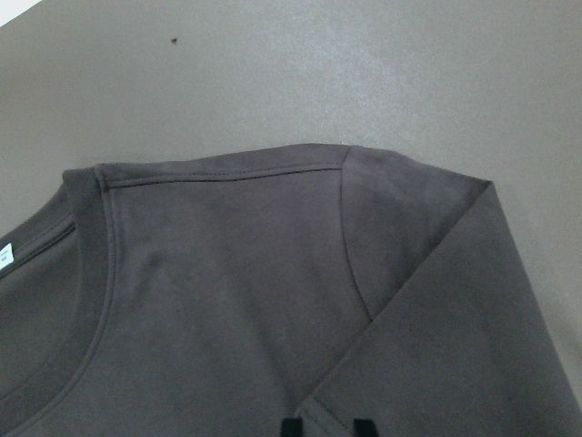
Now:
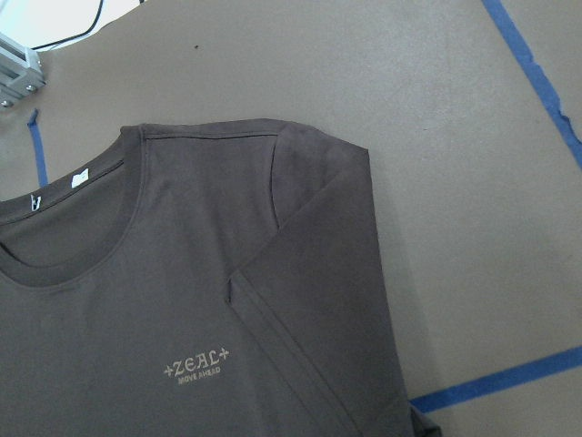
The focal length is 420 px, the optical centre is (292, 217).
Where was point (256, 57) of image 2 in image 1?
[279, 50]
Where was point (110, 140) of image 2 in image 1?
[45, 194]
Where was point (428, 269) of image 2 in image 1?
out of view
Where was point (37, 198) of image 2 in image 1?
out of view
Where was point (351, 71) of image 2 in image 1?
[438, 63]
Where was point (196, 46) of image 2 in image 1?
[175, 40]
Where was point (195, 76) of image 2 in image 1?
[181, 84]
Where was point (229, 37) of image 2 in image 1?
[229, 22]
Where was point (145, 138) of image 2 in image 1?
[109, 187]
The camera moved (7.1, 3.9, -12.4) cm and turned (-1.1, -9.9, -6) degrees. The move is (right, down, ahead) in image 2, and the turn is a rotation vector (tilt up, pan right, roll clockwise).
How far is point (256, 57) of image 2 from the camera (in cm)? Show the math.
Match in image 1: (279, 50)
Lens distortion: small
With the camera's turn undone = (279, 50) rotated by (1.1, 9.9, 6) degrees = (370, 42)
Disparity in x = 370 − 256 = 114 px
Pixels from centre = 370 − 292 = 78 px
Depth = (focal length × move right − pixels from centre × move ahead) / disparity = (420 × 7.1 − 78 × (-12.4)) / 114 = (2982 − (-967.2)) / 114 = 3949.2 / 114 = 34.6 cm
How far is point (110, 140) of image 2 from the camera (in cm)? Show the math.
Match in image 1: (45, 194)
Lens distortion: small
With the camera's turn undone = (45, 194) rotated by (1.1, 9.9, 6) degrees = (138, 168)
Disparity in x = 138 − 110 = 28 px
Pixels from centre = 138 − 292 = -154 px
Depth = (focal length × move right − pixels from centre × move ahead) / disparity = (420 × 7.1 − (-154) × (-12.4)) / 28 = (2982 − 1909.6) / 28 = 1072.4 / 28 = 38.3 cm
